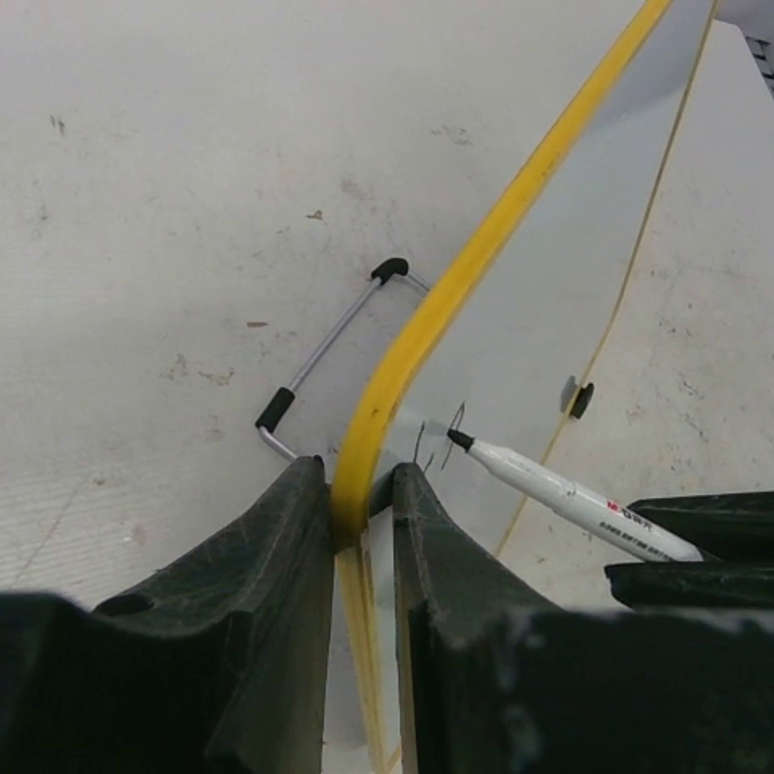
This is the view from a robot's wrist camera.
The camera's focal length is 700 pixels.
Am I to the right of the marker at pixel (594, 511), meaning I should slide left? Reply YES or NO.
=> NO
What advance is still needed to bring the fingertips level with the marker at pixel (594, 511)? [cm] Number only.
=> 0.9
